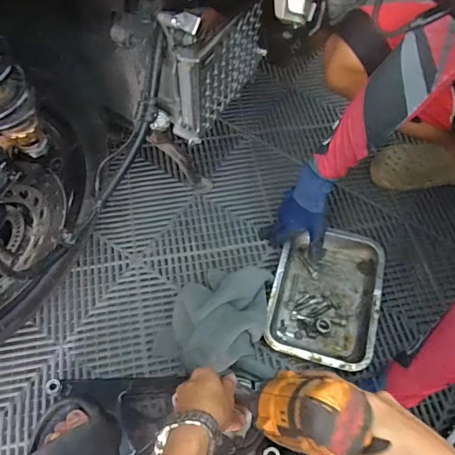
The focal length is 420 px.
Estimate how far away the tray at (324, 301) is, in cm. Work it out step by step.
Edges: (336, 230), (315, 363)
Actual size ≈ 24.7 cm
Size in the image = √((336 − 315)² + (363 − 230)²) = 135 px
Distance from the camera = focal length × actual size ÷ size in the image = 420 × 24.7 ÷ 135 = 76.8 cm
